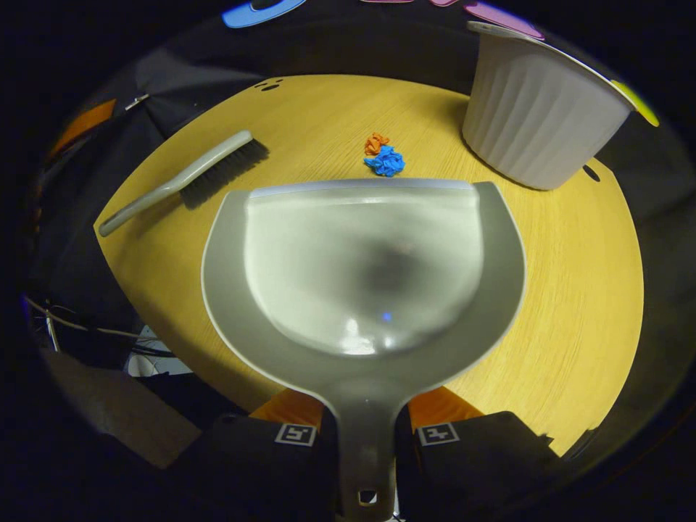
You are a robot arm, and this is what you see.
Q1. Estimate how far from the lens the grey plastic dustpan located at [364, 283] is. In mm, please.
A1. 159 millimetres

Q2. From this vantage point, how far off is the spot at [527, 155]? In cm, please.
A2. 18.2 centimetres

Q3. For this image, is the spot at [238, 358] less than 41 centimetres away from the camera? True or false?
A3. true

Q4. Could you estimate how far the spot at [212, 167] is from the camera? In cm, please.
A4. 23.7 centimetres

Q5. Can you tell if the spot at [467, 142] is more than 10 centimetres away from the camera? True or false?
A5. true

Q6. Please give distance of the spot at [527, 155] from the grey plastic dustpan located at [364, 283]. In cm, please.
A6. 25.2 centimetres

